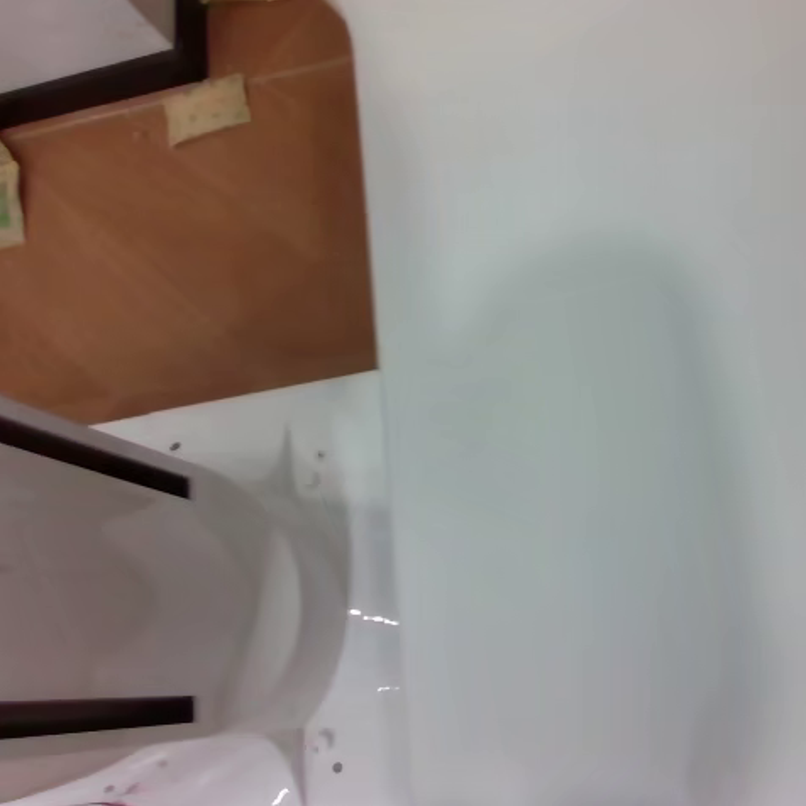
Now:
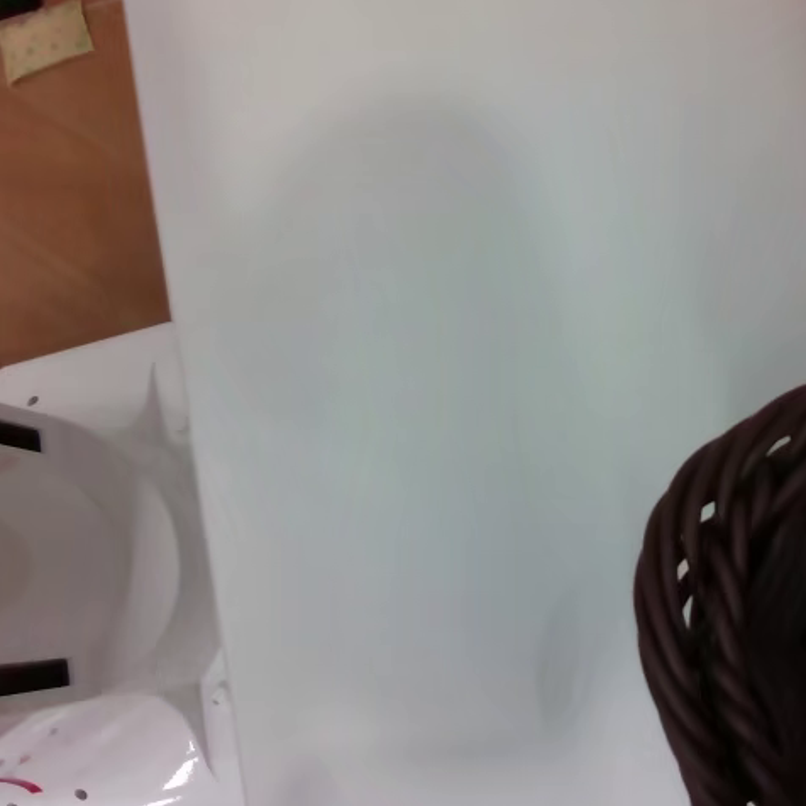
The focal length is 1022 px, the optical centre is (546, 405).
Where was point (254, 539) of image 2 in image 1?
[438, 618]
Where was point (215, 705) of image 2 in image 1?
[316, 752]
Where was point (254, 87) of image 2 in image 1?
[467, 218]
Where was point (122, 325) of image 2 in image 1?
[252, 378]
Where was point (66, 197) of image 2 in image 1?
[213, 255]
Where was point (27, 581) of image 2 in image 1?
[166, 619]
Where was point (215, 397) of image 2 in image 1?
[413, 487]
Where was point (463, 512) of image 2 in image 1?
[627, 613]
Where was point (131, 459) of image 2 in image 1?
[265, 511]
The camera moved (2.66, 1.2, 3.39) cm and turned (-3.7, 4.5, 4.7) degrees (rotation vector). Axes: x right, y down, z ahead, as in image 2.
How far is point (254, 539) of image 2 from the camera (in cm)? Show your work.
Same point in image 1: (438, 618)
Lens distortion: small
Corrected for the turn = (438, 618) rotated by (3.7, -4.5, -4.7) degrees = (373, 563)
Shift in x = 373 - 254 = 119 px
Pixels from centre = 373 - 546 = -173 px
Depth = (focal length * move right - pixels from centre * move ahead) / shift = (1022 * 2.66 - (-173) * 3.39) / 119 = (2718.52 - (-586.47)) / 119 = 3304.99 / 119 = 27.8 cm
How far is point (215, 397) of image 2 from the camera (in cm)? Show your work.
Same point in image 1: (413, 487)
Lens distortion: small
Corrected for the turn = (413, 487) rotated by (3.7, -4.5, -4.7) degrees = (336, 436)
Shift in x = 336 - 215 = 121 px
Pixels from centre = 336 - 546 = -210 px
Depth = (focal length * move right - pixels from centre * move ahead) / shift = (1022 * 2.66 - (-210) * 3.39) / 121 = (2718.52 - (-711.9)) / 121 = 3430.42 / 121 = 28.4 cm
